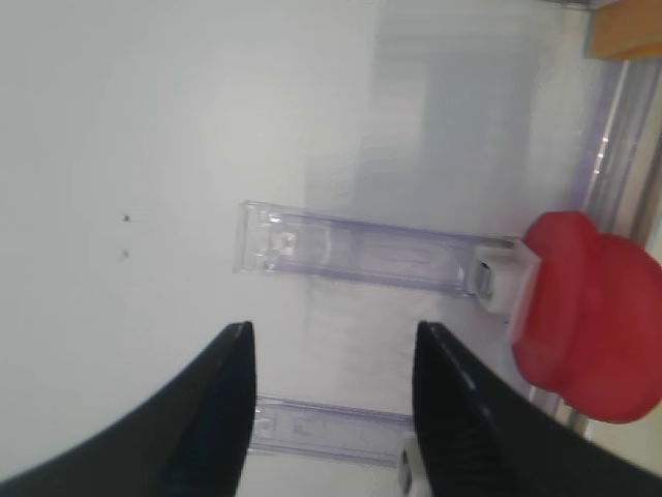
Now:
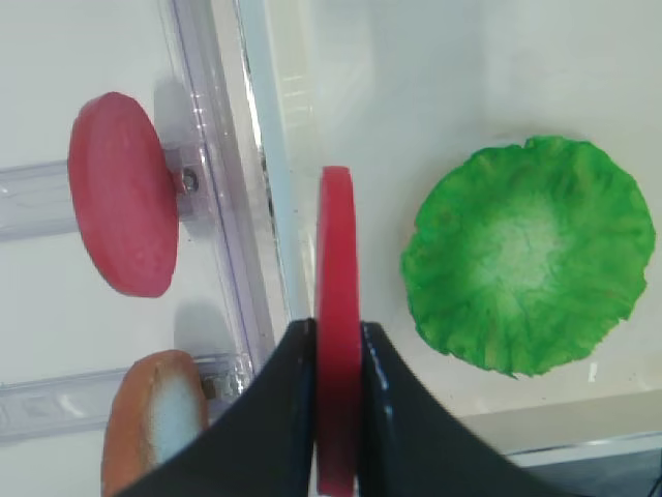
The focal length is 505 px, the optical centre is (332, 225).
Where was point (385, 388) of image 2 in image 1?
on the gripper
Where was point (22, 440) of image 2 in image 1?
[275, 452]
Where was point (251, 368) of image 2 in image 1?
hidden
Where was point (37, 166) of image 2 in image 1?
[408, 229]
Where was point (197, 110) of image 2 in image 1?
hidden
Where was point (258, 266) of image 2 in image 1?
hidden
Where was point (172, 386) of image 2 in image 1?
hidden
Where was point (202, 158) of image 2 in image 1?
hidden
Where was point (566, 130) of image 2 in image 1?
out of view
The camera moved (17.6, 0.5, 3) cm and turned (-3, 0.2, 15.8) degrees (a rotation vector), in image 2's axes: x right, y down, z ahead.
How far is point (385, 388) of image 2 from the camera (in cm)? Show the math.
Same point in image 1: it moves with the camera, so can't triangulate
Depth ~ 8.5 cm
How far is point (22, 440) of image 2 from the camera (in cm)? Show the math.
Same point in image 1: (275, 452)
Lens distortion: small
Corrected for the turn = (275, 452) rotated by (3, -0.2, -15.8) degrees = (334, 428)
Parallax in x = 334 - 22 = 312 px
Pixels from centre = 334 - 332 = 2 px
Depth = (focal length * move right - pixels from centre * move ahead) / parallax = (505 * 17.6 - 2 * 3) / 312 = (8888 - 6) / 312 = 8882 / 312 = 28.5 cm
